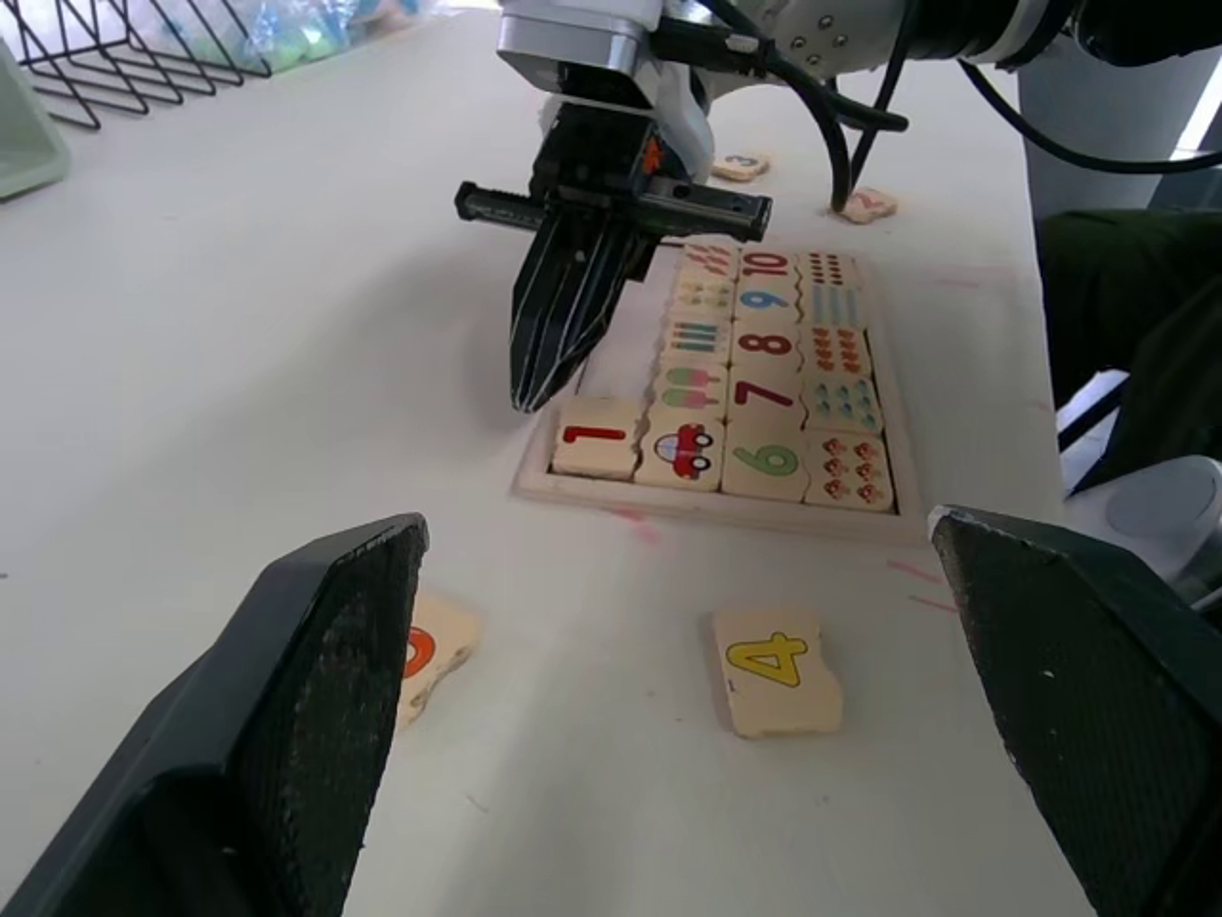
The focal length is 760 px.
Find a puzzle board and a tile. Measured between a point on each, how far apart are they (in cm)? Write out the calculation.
Puzzle board: at (736, 400), depth ≈ 28.4 cm
Tile: at (783, 692), depth ≈ 18.8 cm
Offset across the image ≈ 8.0 cm
Depth offset = 28.4 − 18.8 = 9.6 cm
Total distance = √(offset across the image² + depth offset²) = √(8.0² + 9.6²) = 12.5 cm
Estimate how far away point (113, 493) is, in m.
0.248
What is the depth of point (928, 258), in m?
0.387
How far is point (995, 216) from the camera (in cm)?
42.7
